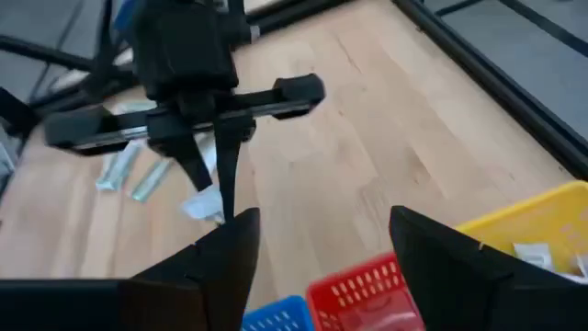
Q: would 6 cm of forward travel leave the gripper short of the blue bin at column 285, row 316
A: yes
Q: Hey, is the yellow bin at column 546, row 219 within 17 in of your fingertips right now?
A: yes
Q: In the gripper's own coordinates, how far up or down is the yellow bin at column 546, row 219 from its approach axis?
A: down: 6.4 cm
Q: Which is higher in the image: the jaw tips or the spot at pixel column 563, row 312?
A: the jaw tips
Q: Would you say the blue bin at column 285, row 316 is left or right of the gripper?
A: left
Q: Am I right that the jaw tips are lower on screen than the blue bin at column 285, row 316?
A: no
